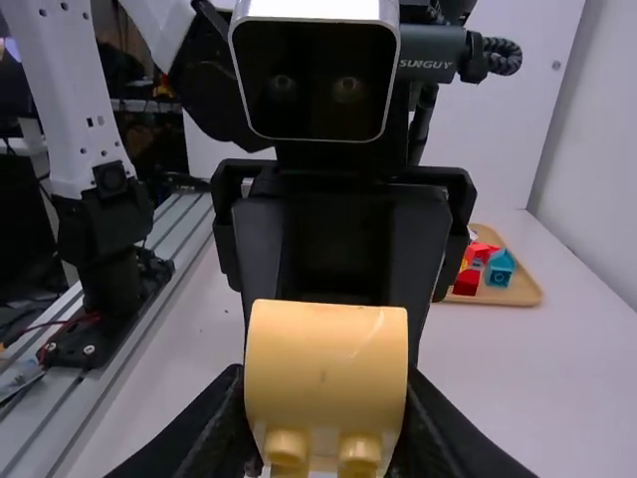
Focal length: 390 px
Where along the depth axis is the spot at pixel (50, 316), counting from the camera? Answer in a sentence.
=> Measured from the camera, the spot at pixel (50, 316) is 45.3 cm away.
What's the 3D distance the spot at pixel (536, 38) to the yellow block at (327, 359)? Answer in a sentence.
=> The estimated distance from the yellow block at (327, 359) to the spot at pixel (536, 38) is 89.5 cm.
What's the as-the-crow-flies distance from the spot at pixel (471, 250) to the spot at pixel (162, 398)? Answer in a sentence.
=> The spot at pixel (471, 250) and the spot at pixel (162, 398) sit about 50.4 cm from each other.
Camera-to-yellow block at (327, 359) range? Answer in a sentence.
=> The distance between the camera and the yellow block at (327, 359) comes out to 7.5 cm.
